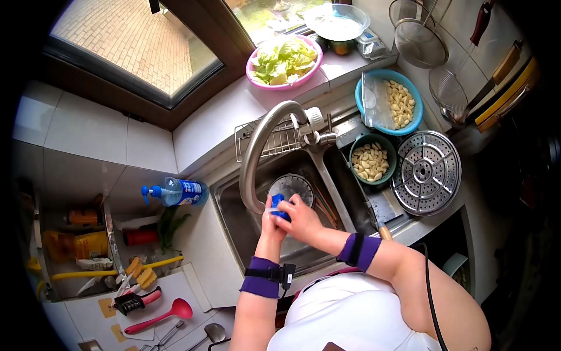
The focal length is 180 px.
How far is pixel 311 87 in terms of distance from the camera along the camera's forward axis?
1.566 feet

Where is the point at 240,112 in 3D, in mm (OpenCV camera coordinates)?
(-147, -213, 545)

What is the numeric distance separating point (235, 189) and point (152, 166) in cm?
36.5

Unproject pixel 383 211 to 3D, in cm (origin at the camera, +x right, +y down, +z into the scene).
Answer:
(31.2, 10.5, 51.1)

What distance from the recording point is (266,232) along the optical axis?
0.45 metres

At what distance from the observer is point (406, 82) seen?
1.406ft

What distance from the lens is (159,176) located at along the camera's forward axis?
71.8cm

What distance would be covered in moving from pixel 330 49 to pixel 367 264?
602 mm

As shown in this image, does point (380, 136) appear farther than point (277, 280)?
Yes

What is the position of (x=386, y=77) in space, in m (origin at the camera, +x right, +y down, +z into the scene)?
(0.336, -0.335, 0.462)

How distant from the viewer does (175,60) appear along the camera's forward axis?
1.23m

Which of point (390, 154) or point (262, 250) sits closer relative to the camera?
point (262, 250)

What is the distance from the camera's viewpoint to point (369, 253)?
0.32 m

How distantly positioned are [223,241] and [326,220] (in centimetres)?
42.4

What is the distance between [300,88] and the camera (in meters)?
0.48

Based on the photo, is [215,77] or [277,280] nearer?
[277,280]

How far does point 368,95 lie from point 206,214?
70.0cm

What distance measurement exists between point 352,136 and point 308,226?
33.4 cm

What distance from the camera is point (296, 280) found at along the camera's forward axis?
0.52m

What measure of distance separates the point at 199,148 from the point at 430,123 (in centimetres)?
79.6

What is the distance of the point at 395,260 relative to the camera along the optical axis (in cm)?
28.1
